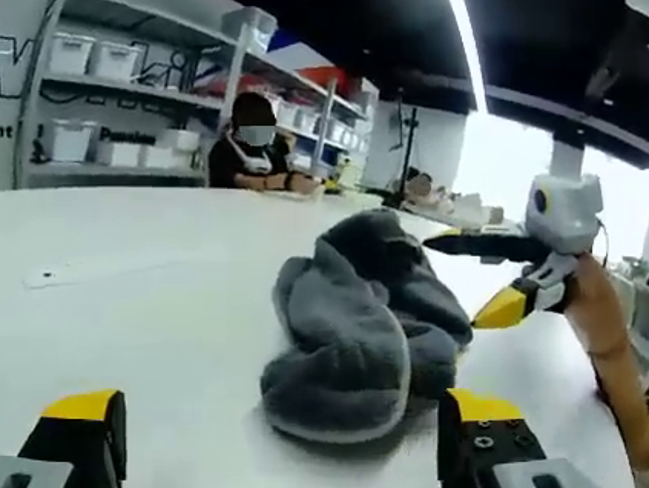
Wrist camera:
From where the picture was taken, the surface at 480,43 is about 3.33 metres away.
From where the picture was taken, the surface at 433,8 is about 2.66 metres away.
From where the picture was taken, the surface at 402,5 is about 2.72 metres away.
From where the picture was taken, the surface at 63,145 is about 1.48 metres away.
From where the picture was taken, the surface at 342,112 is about 4.66 metres away.
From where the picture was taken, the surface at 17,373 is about 0.12 metres away.
